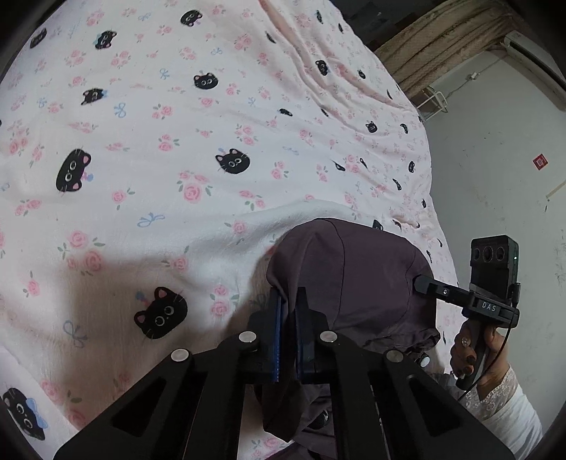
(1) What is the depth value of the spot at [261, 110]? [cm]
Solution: 23.1 cm from the camera.
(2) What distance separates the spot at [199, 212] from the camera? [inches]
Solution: 5.1 in or so.
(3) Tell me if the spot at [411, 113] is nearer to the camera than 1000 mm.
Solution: yes
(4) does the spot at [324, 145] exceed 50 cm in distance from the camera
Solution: no
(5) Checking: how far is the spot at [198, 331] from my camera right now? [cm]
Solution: 10.5 cm from the camera.
